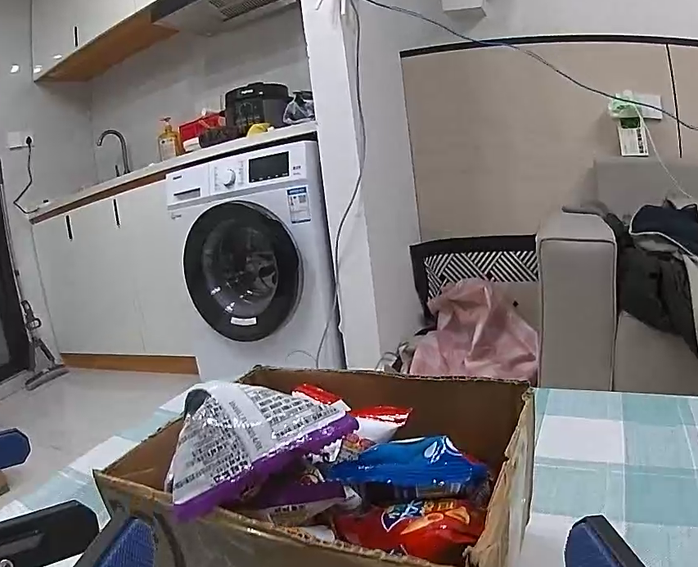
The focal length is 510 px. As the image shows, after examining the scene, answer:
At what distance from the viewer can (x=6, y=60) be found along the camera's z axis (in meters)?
2.49

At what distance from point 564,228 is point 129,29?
2470 millimetres

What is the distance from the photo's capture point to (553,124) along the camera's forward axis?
6.728ft

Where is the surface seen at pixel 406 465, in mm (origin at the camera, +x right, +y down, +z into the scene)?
(30, 93, 247)

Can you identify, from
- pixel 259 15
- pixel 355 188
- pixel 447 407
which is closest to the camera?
pixel 447 407

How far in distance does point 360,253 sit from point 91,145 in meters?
2.38

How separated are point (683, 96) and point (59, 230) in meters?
3.29

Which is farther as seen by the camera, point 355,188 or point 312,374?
point 355,188

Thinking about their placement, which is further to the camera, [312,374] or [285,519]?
[312,374]

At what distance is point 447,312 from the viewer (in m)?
2.05

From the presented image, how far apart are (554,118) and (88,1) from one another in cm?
263.9

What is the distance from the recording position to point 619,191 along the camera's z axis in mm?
1856

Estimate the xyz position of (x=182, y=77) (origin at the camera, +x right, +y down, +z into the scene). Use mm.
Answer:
(-938, -1222, 2622)

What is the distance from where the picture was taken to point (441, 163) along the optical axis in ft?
7.54

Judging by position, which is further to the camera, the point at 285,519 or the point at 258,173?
the point at 258,173

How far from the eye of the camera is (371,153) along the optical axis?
73.70 inches

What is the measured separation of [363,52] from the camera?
1.87 m

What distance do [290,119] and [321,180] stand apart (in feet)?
0.97

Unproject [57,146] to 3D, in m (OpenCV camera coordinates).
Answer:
(-1.902, -0.994, 2.858)

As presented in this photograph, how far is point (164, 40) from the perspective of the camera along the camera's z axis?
264.3cm

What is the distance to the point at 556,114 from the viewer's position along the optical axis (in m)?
2.04

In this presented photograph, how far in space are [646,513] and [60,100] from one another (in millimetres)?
3650

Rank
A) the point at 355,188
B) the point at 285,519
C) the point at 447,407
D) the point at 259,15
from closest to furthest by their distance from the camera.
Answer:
the point at 285,519
the point at 447,407
the point at 355,188
the point at 259,15
